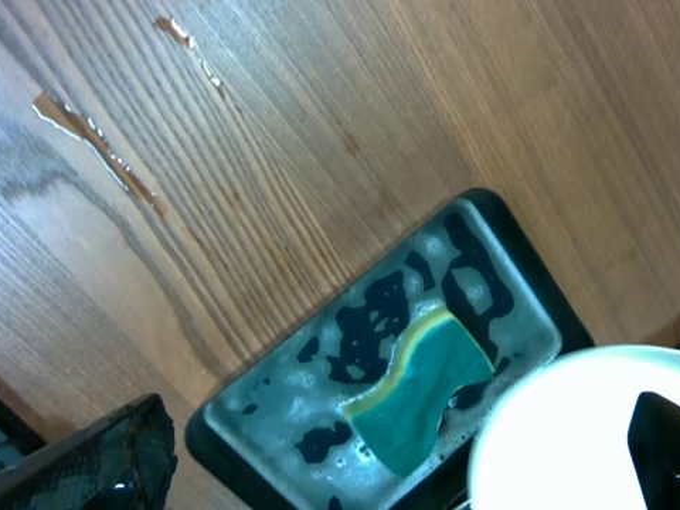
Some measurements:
sideways and vertical correction to aim the gripper at the tray near (274, 439)? Answer: 96 millimetres left / 204 millimetres down.
teleop check: sideways distance from claw to the green sponge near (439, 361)? Answer: 30 millimetres right.
Quick check: fingertips to the green sponge, along the approach axis, how far? Answer: ~223 millimetres.
